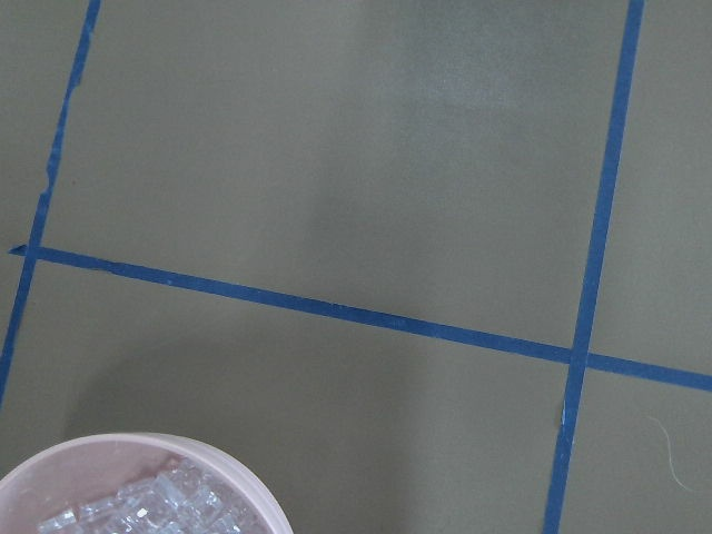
- Are the camera and the point at 580,130 separated by more than 180 millimetres? Answer yes or no.
- Yes
- Are the camera and the point at 37,37 separated by more than 1000 millimetres? Answer yes or no.
- No
- Are the camera and the point at 196,325 separated by more than 600 millimetres? Answer yes or no.
- No
- Are the camera and the point at 57,117 separated by more than 700 millimetres? Answer yes or no.
- No
